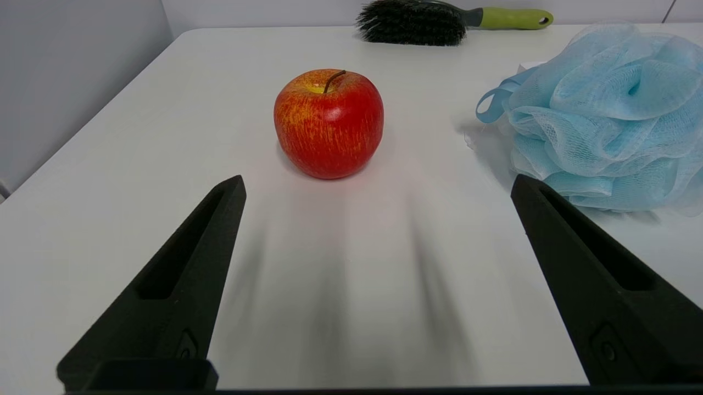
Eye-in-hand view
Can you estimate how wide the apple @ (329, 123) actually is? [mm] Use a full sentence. The real-world width of the apple @ (329, 123) is close to 78 mm.
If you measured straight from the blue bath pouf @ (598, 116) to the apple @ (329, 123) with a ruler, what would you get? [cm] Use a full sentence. The direct distance between the blue bath pouf @ (598, 116) and the apple @ (329, 123) works out to 16.1 cm.
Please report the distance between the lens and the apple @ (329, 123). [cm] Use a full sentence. Relative to the camera, the apple @ (329, 123) sits at a depth of 23.5 cm.
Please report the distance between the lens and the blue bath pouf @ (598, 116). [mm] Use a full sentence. Along the camera's viewing axis, the blue bath pouf @ (598, 116) is 201 mm out.
